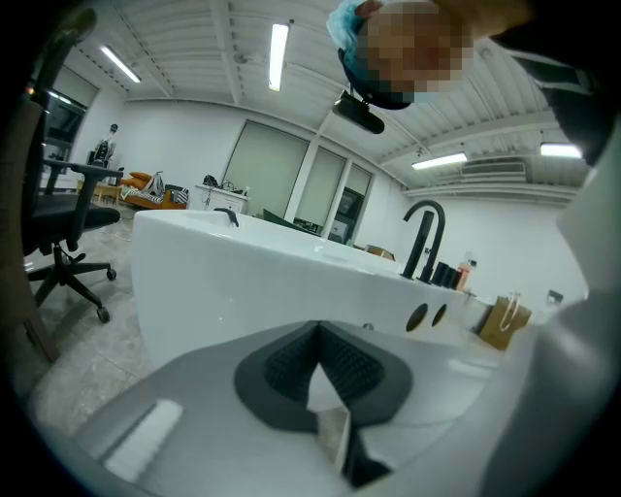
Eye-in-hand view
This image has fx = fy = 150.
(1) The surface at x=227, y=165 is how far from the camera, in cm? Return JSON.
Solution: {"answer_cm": 250.3}
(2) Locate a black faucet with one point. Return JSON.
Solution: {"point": [425, 233]}
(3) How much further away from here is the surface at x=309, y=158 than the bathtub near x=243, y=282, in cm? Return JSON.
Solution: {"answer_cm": 265.4}
